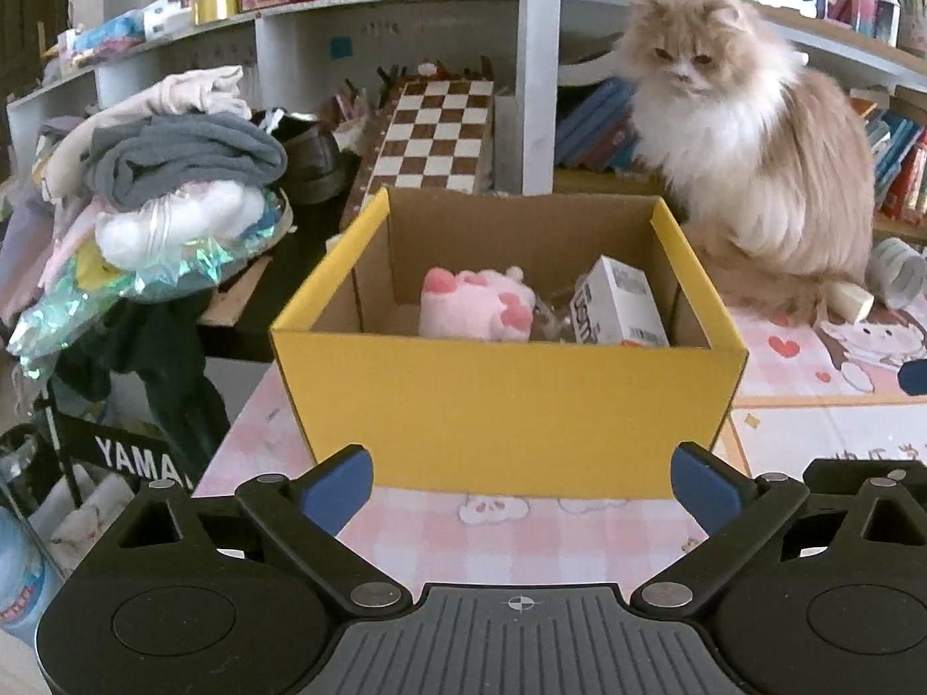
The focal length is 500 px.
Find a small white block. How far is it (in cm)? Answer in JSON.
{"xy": [851, 299], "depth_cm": 46.6}
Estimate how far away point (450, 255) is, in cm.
42.8
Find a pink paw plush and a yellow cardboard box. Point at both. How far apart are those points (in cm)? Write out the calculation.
Pink paw plush: pixel (472, 305), depth ≈ 33.7 cm
Yellow cardboard box: pixel (508, 395), depth ≈ 24.1 cm
Offset in the image plane ≈ 5.6 cm
Depth offset = 33.7 - 24.1 = 9.6 cm
Distance = sqrt(offset in the image plane^2 + depth offset^2) = sqrt(5.6^2 + 9.6^2) = 11.1 cm
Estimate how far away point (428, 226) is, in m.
0.414
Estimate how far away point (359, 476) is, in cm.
12.1
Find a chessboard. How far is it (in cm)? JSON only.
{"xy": [438, 132], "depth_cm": 57.8}
